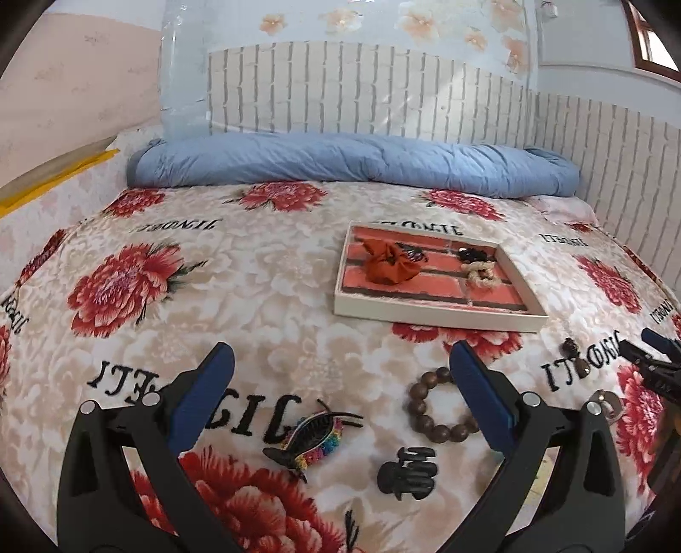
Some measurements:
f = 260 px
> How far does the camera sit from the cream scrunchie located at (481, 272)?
431 millimetres from the camera.
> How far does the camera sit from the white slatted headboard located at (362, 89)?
1047 millimetres from the camera.
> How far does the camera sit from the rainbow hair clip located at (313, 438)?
189 millimetres from the camera.
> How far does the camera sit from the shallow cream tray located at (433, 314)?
322 millimetres from the camera.
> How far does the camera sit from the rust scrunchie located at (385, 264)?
392 millimetres from the camera.
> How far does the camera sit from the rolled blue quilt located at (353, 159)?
844 millimetres from the camera.
